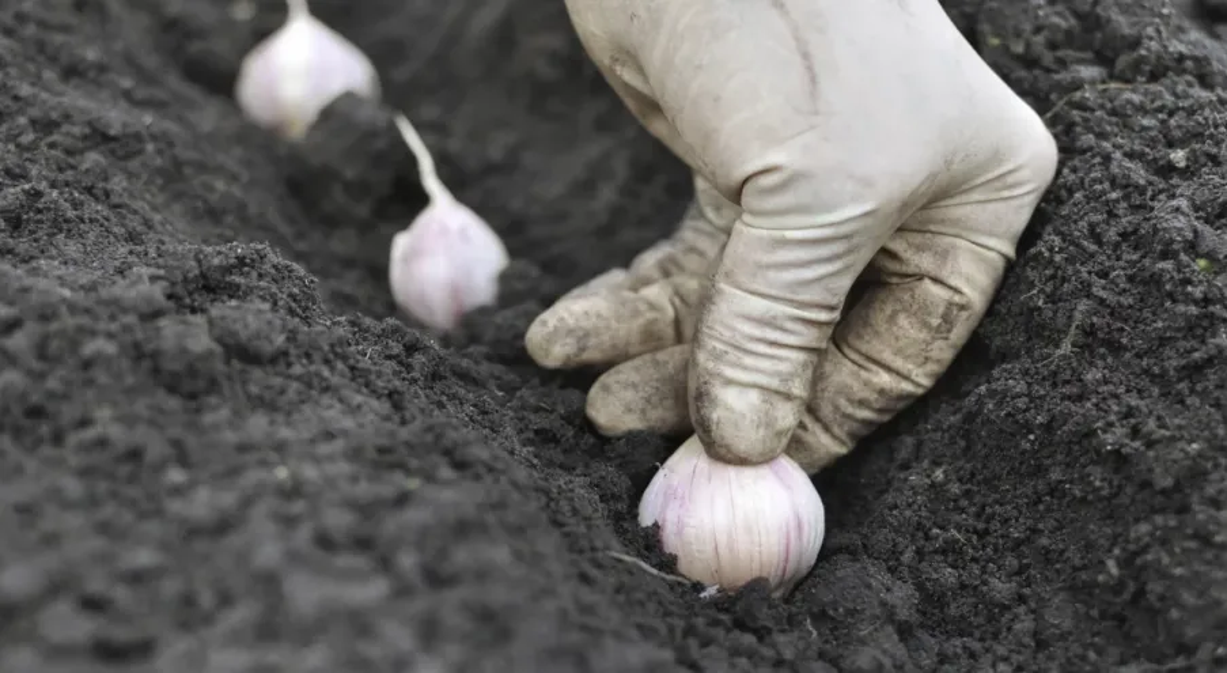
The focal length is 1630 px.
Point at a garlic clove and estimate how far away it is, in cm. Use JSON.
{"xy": [442, 250], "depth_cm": 34.5}
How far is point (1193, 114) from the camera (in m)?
0.307
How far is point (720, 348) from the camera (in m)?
0.281
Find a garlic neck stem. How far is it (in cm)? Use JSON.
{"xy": [423, 162], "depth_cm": 36.0}
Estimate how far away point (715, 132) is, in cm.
28.1
